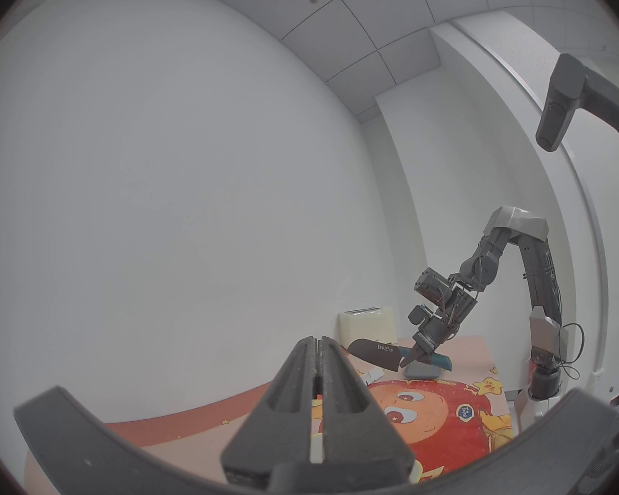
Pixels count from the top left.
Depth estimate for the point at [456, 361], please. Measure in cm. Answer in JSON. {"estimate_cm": 42.6}
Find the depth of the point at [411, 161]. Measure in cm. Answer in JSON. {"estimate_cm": 145.8}
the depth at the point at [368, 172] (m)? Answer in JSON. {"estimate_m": 1.706}
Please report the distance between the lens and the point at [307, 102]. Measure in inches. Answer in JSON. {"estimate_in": 43.3}
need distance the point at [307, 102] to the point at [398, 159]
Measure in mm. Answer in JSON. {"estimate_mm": 1094}
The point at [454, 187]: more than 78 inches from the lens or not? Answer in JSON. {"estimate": false}
